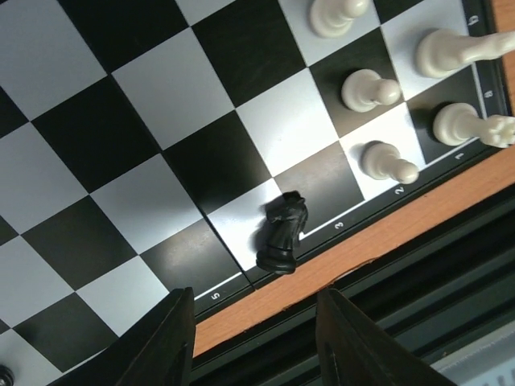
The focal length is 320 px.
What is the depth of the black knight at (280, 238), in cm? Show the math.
Actual size: about 3.5 cm
Edges: (273, 272), (292, 190)
Apparent size = sqrt((292 - 273)^2 + (272 - 190)^2) = 84 px
Depth = focal length * actual size / apparent size = 320 * 3.5 / 84 = 13.3 cm
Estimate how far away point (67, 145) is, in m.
0.113
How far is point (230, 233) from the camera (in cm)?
13.6
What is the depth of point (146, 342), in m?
0.061
